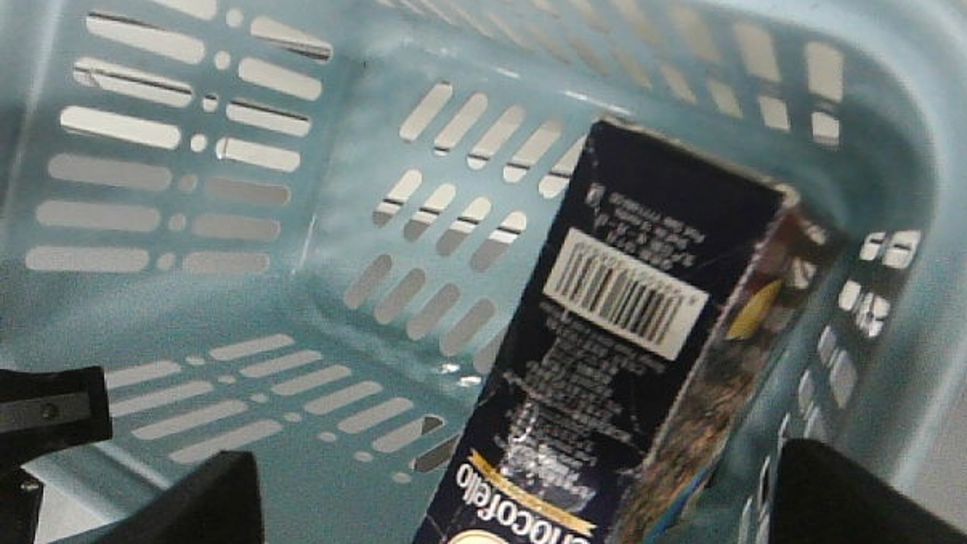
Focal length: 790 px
<question>Where is the blue biscuit pack left-right relative to the gripper fingers, and how far?</question>
<answer>right: 3.2 centimetres</answer>
<question>How far into the scene is the blue biscuit pack, counting from the camera?</question>
<answer>15.2 centimetres</answer>
<question>the basket less than 10 centimetres from the end effector fingertips
Return a boolean.</question>
<answer>false</answer>
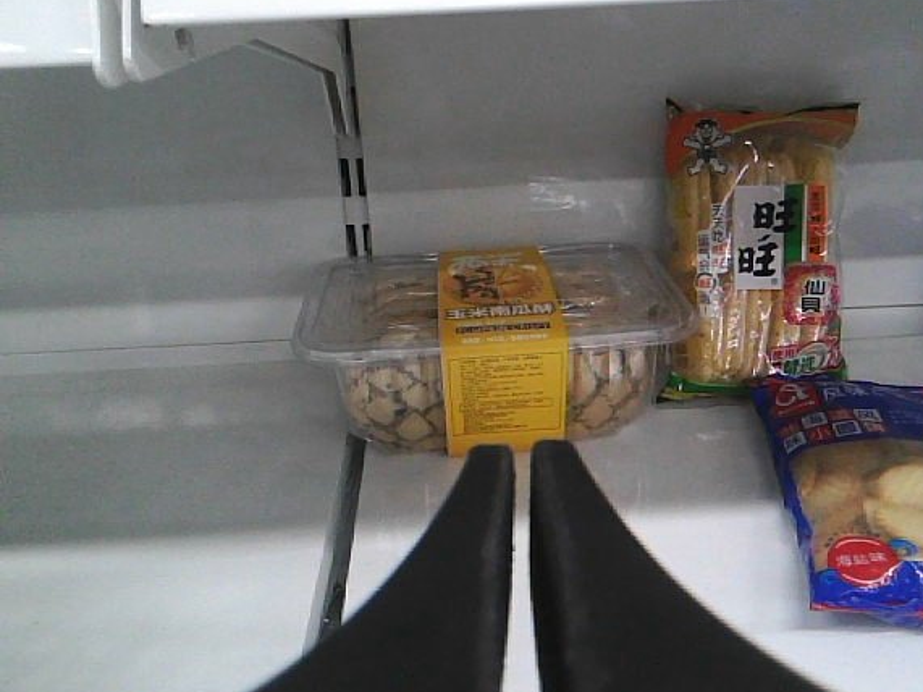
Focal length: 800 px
<question>Where is the blue biscuit pack near [914, 539] left-right relative to the gripper fingers, and how far?</question>
<answer>right: 18.6 centimetres</answer>
<question>How far into the scene is the blue biscuit pack near [914, 539], counting from the camera?</question>
<answer>37.2 centimetres</answer>
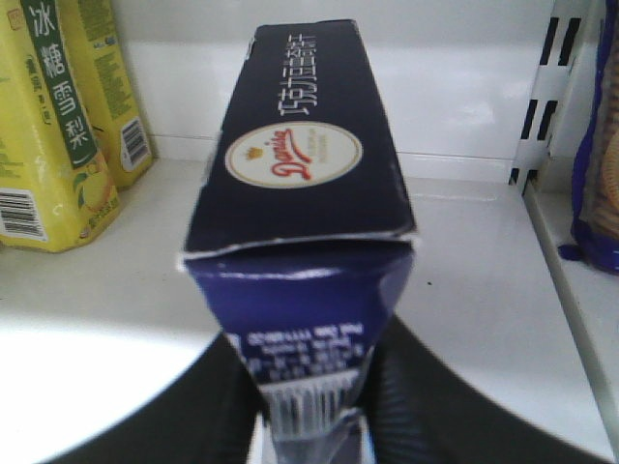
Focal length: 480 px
<question>Where is the blue biscuit pack near [297, 255] left-right relative to the gripper fingers, and how far?</question>
<answer>left: 0.2 centimetres</answer>
<question>How far into the scene is the blue biscuit pack near [297, 255], counting from the camera?</question>
<answer>6.6 centimetres</answer>
